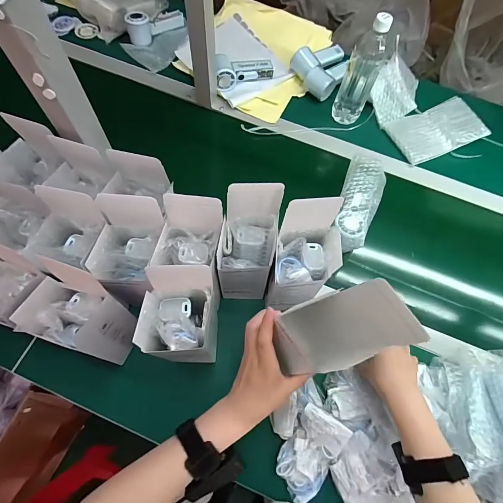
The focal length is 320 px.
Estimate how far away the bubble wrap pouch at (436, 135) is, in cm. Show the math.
Edges: (381, 126), (490, 134)
True size ≈ 24.9 cm
Size in pixels = √((490 - 381)² + (134 - 126)²) = 109 px
Depth = focal length × true size / size in pixels = 320 × 24.9 / 109 = 73.1 cm
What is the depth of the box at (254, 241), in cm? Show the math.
Edges: (257, 183), (238, 299)
True size ≈ 17.2 cm
Size in pixels = √((257 - 238)² + (299 - 183)²) = 118 px
Depth = focal length × true size / size in pixels = 320 × 17.2 / 118 = 46.6 cm
